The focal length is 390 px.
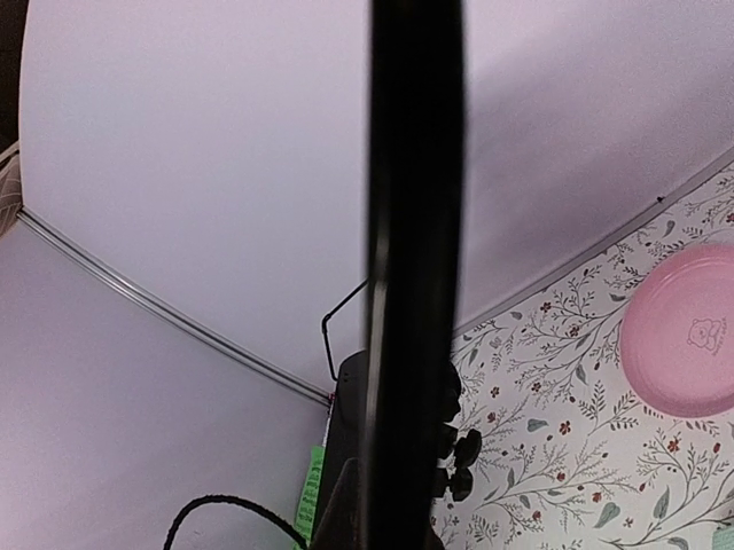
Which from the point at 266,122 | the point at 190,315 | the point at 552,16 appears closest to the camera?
the point at 552,16

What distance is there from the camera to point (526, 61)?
374 mm

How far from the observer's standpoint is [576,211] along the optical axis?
496 mm

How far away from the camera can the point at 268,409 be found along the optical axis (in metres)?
0.910

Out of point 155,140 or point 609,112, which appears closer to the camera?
point 609,112

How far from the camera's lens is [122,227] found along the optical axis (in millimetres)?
685

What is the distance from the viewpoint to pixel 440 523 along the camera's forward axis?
18.25 inches

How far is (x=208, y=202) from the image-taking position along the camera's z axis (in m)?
0.603

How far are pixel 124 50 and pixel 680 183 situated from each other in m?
0.805

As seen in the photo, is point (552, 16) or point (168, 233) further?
point (168, 233)

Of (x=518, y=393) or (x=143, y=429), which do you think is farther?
(x=143, y=429)

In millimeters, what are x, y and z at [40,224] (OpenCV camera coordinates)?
(-798, -119, 714)

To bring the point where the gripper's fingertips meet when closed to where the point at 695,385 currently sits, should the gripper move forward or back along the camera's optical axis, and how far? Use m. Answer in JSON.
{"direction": "forward", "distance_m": 0.191}

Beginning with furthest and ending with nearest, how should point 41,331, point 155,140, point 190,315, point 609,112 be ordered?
point 190,315 → point 41,331 → point 155,140 → point 609,112

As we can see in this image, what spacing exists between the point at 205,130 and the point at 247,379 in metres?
0.626

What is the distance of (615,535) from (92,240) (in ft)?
3.414

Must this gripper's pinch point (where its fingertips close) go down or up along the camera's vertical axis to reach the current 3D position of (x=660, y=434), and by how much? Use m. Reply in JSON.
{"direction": "down", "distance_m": 0.112}

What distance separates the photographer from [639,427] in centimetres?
32.1

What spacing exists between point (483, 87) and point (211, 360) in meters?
0.818

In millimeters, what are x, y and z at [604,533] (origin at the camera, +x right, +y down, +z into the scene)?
(237, 262, 282)

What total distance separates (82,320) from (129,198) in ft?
1.072

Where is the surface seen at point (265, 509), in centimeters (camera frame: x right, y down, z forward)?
(-23.7, 54.5, 76.7)

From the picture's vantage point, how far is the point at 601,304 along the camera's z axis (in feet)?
1.486

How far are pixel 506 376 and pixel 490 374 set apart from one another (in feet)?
0.111

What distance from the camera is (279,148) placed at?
0.514m

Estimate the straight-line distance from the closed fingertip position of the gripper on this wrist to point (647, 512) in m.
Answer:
0.360

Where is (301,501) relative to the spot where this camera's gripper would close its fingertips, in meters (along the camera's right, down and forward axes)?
(-0.161, 0.488, 0.714)
